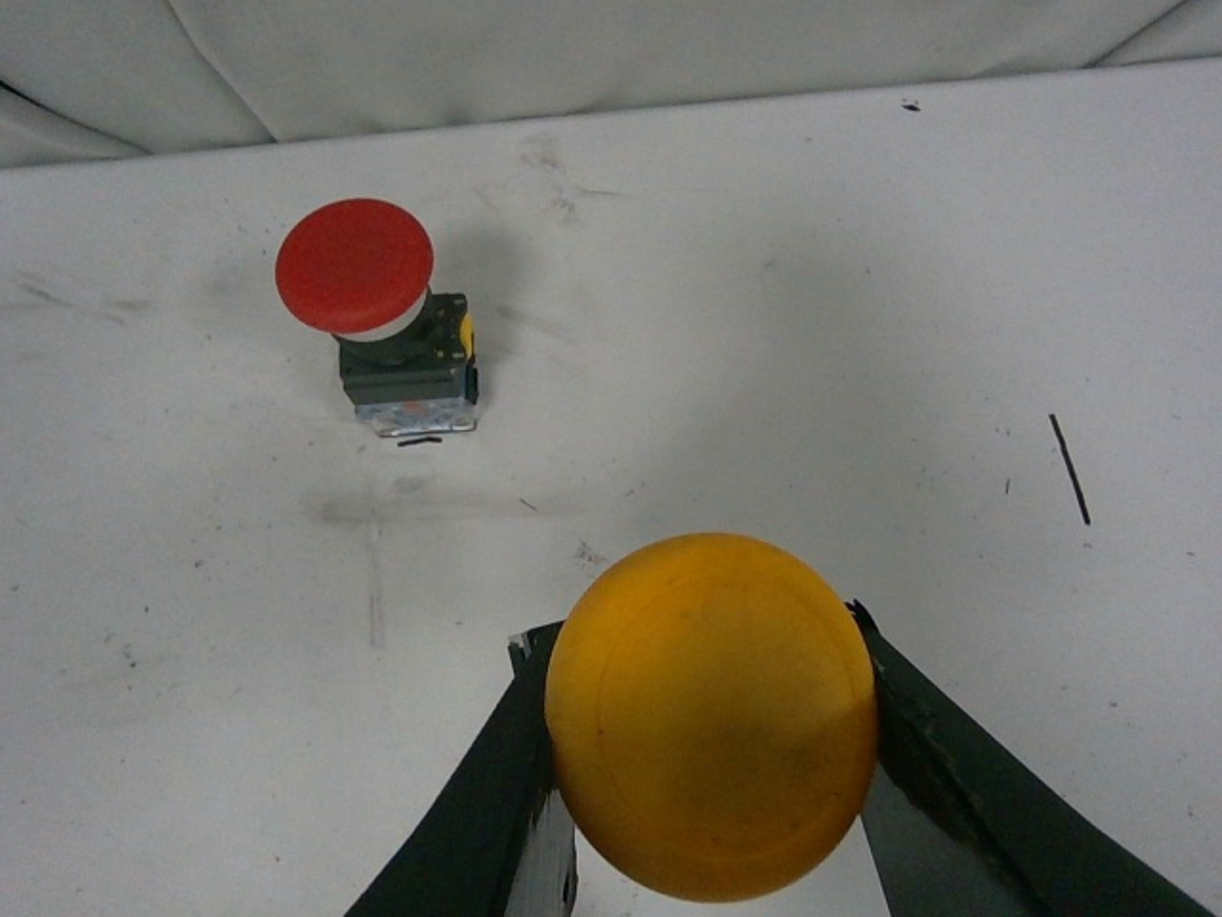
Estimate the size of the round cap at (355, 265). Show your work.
Real size ≈ 3.8 cm
Edges: (279, 291), (429, 241)
Size in pixels = sqrt((429 - 279)^2 + (291 - 241)^2) = 158 px
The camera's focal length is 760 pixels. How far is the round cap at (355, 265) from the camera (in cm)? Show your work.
Depth = focal length * real size / size in pixels = 760 * 3.8 / 158 = 18.3 cm
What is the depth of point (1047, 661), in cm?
21.9
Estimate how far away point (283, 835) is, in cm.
20.5
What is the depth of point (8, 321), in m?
0.27
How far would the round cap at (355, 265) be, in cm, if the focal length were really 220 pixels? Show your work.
Depth = focal length * real size / size in pixels = 220 * 3.8 / 158 = 5.3 cm
